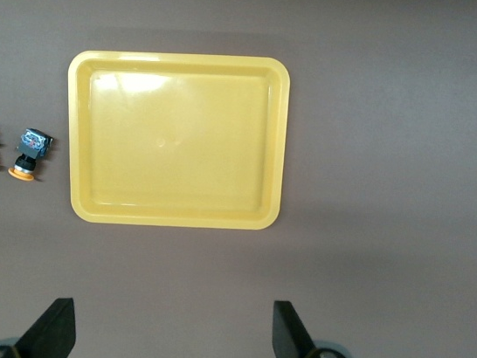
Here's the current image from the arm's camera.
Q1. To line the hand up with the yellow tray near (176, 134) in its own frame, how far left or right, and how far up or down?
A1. 2.2 cm left / 9.5 cm up

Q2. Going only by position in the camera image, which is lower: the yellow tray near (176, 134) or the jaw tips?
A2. the jaw tips

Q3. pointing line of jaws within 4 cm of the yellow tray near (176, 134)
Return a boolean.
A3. false

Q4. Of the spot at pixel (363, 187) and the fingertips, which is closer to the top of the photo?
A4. the spot at pixel (363, 187)

